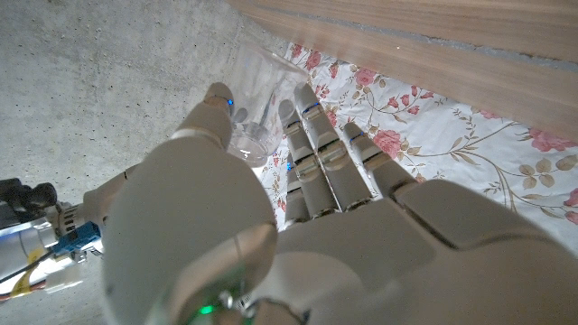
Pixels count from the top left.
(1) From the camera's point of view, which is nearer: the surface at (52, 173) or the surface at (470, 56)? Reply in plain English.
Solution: Of the surface at (52, 173) and the surface at (470, 56), the camera is closer to the surface at (470, 56).
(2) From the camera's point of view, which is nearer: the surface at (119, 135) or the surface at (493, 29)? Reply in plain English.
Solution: Of the surface at (119, 135) and the surface at (493, 29), the camera is closer to the surface at (493, 29).
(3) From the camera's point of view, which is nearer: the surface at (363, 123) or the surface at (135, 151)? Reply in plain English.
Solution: Of the surface at (363, 123) and the surface at (135, 151), the camera is closer to the surface at (363, 123).
